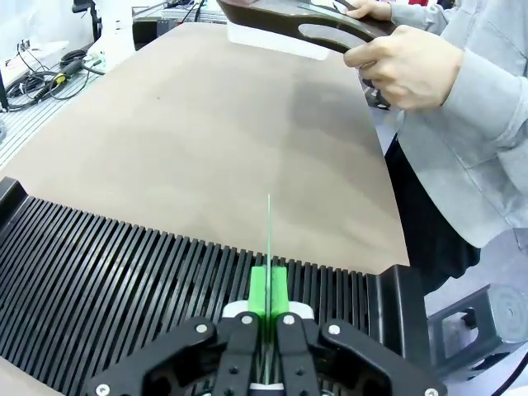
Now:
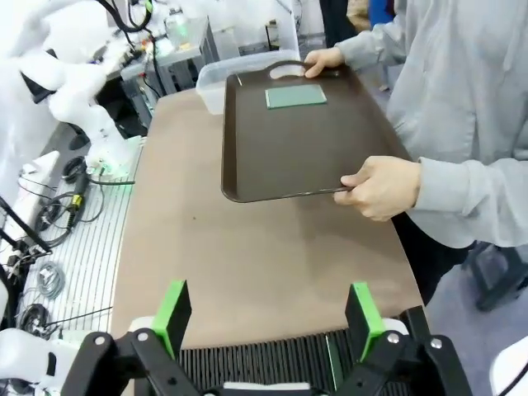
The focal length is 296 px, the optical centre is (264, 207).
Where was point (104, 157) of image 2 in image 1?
[106, 51]
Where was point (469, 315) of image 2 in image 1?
hidden
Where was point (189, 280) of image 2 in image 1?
[116, 144]
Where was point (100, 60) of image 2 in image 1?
out of view
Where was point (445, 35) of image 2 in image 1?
out of view
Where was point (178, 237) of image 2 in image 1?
[133, 107]
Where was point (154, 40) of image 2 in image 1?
out of view
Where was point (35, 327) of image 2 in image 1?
out of view
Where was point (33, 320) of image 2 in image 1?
out of view
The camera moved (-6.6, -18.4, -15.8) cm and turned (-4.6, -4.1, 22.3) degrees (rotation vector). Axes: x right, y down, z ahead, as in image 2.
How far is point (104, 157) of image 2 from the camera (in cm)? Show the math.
Same point in image 1: (106, 51)
Lens distortion: too large to triangulate
Estimated depth ~ 97.0 cm
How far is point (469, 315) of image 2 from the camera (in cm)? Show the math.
Same point in image 1: hidden, so can't triangulate
Estimated depth ~ 110.9 cm
